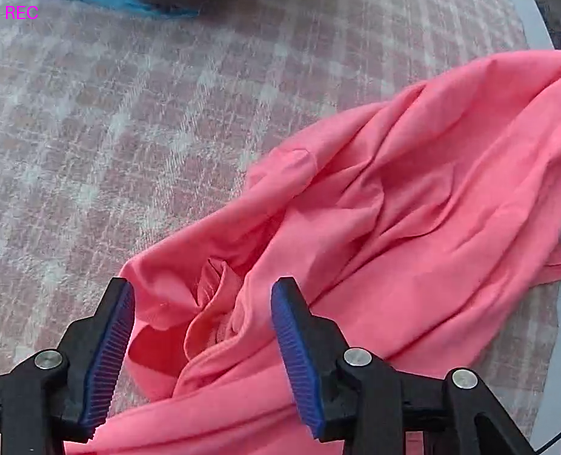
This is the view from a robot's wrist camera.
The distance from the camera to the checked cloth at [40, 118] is 17.6cm.
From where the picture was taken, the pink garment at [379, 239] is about 18.9cm away.
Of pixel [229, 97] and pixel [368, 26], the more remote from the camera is pixel [368, 26].
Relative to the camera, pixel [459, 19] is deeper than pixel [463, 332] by 10.7cm.
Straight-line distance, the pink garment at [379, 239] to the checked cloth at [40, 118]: 20.2cm.
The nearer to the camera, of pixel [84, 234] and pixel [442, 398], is pixel [442, 398].
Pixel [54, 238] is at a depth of 16.4cm.
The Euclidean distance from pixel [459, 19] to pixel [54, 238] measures 37.2cm.
